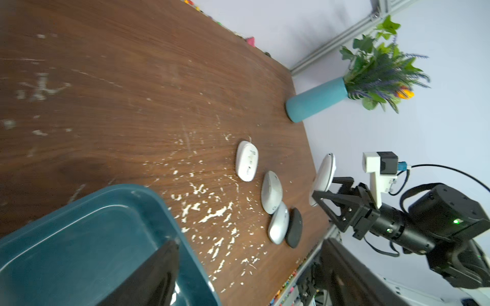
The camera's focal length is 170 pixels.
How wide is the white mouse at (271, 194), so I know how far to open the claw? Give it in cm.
Best guess: 5.9 cm.
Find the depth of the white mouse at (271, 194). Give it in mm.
It's about 439 mm away.
